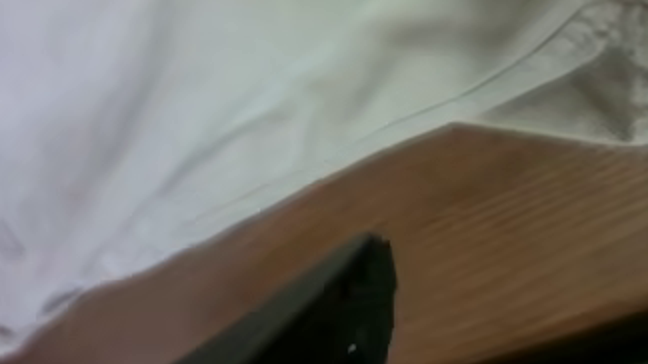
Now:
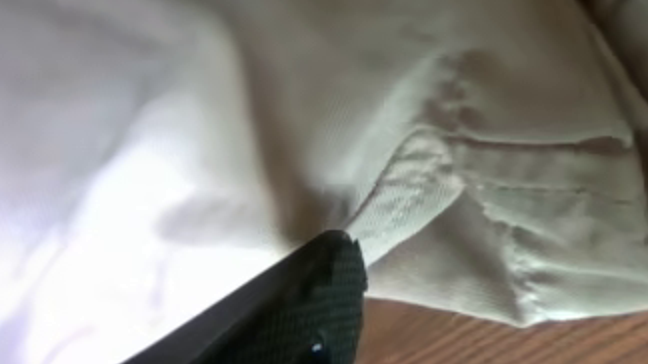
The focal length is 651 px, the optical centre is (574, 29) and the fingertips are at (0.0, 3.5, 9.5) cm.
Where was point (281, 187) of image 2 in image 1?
[491, 20]
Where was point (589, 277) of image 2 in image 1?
out of view
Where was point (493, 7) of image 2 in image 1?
out of view
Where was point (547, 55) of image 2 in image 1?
out of view
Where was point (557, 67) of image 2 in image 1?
out of view
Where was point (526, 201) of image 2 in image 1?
out of view
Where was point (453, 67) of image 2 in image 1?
out of view
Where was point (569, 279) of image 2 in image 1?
out of view
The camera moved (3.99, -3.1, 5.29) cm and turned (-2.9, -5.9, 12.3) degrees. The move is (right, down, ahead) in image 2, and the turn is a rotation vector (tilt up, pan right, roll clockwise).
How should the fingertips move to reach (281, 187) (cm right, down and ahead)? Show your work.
Match in image 1: (491, 20)
Lens distortion: small
Without the rotation = (491, 20) rotated by (2.9, 5.9, -12.3) degrees = (554, -2)
Parallax in x = 554 − 281 = 273 px
Pixels from centre = 554 − 574 = -20 px
Depth = (focal length × move right − pixels from centre × move ahead) ÷ parallax = (651 × 3.99 − (-20) × 5.29) ÷ 273 = (2597.49 − (-105.8)) ÷ 273 = 2703.29 ÷ 273 = 9.9 cm
Right of the camera = (x − centre x) × depth ÷ focal length = (281 − 574) × 9.9 ÷ 651 = -4.5 cm
Down from the camera = (y − centre y) × depth ÷ focal length = (187 − 29) × 9.9 ÷ 651 = 2.4 cm
From the fingertips = (right, down, depth) − fingertips = (-4.5, 2.4, 9.9) − (0.0, 3.5, 9.5) = (-4.5, -1.1, 0.4) cm
Would the fingertips close on that exact spot? maybe
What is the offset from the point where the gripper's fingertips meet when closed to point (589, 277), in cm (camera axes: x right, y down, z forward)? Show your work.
Match in image 1: out of view, so can't triangulate
Depth ≈ 9.4 cm
Right of the camera = (x − centre x) × depth ÷ focal length = (589 − 574) × 9.4 ÷ 651 = 0.2 cm
Down from the camera = (y − centre y) × depth ÷ focal length = (277 − 29) × 9.4 ÷ 651 = 3.6 cm
From the fingertips = (right, down, depth) − fingertips = (0.2, 3.6, 9.4) − (0.0, 3.5, 9.5) = (0.2, 0.1, -0.1) cm
Would the fingertips close on that exact spot? yes
